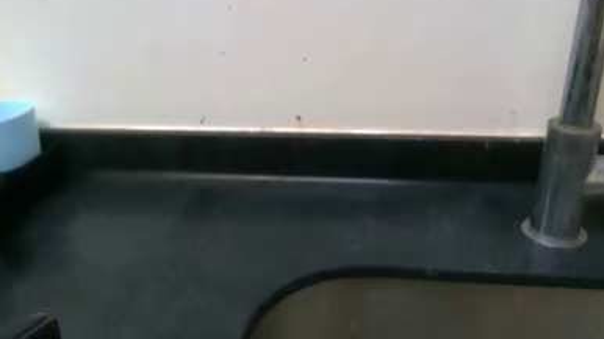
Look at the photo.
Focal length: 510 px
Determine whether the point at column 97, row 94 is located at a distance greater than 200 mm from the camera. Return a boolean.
true
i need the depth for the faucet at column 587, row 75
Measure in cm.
35.6 cm
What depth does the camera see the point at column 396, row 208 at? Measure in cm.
45.1 cm
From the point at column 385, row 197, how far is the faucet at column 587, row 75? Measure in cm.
19.2 cm
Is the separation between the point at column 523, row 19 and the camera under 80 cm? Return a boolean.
true
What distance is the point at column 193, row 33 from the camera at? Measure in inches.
19.0 in
